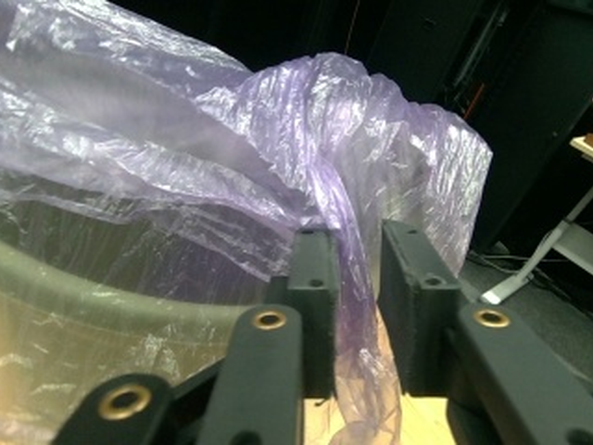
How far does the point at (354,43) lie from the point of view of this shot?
About 151.4 cm
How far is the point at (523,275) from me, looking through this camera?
About 180.5 cm
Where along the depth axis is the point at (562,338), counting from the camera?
About 162.5 cm
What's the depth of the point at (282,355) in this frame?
About 6.2 cm
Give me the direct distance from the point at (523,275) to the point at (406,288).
About 202.7 cm
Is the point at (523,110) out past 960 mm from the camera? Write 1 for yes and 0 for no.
1
